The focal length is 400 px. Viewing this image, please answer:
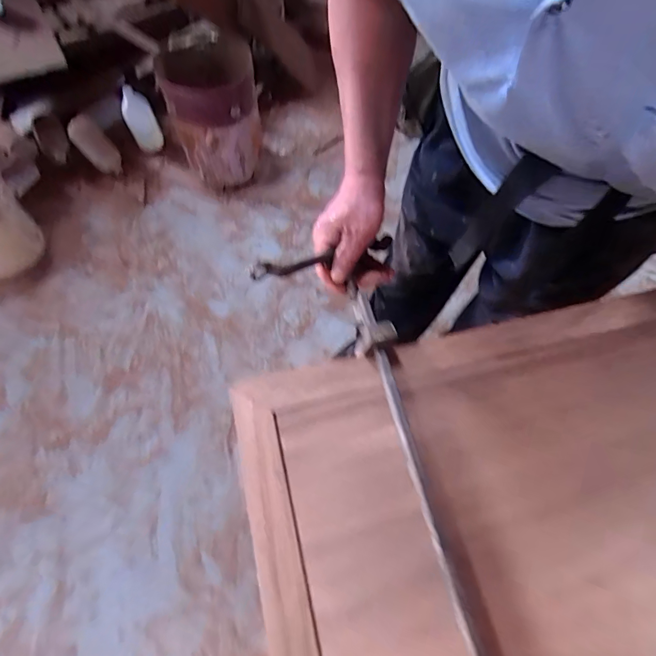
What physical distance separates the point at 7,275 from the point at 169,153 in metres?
0.660

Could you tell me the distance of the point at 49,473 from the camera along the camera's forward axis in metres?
1.017

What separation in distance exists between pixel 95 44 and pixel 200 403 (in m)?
1.413

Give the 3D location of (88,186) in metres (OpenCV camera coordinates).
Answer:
(-0.836, -0.495, 1.401)

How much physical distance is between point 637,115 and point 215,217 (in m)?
1.297

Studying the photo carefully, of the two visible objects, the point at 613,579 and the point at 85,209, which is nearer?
the point at 613,579

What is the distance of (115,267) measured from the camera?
128.0 cm

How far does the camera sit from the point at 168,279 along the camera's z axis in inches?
50.32

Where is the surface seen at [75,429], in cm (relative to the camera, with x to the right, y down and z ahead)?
(-67.1, 27.0, 106.7)

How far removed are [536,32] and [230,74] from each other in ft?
3.819

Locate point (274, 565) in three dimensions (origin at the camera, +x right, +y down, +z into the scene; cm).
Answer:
(-4.3, 18.8, 31.8)

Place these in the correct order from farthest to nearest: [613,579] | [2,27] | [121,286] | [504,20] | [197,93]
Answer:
[2,27]
[121,286]
[197,93]
[613,579]
[504,20]

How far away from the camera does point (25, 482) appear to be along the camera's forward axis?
3.274 feet

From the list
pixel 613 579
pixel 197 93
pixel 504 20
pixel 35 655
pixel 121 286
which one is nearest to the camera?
pixel 504 20

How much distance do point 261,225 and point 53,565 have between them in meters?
1.080

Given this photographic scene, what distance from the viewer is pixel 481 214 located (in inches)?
18.75

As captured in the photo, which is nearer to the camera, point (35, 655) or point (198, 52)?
point (35, 655)

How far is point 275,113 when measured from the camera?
1.564 m

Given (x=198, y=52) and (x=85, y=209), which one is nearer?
(x=198, y=52)

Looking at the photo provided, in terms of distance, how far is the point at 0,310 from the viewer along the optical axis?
1195mm

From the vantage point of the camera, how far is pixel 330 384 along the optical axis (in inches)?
15.09

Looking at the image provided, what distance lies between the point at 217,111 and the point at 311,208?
0.421 meters

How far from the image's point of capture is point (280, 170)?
57.86 inches
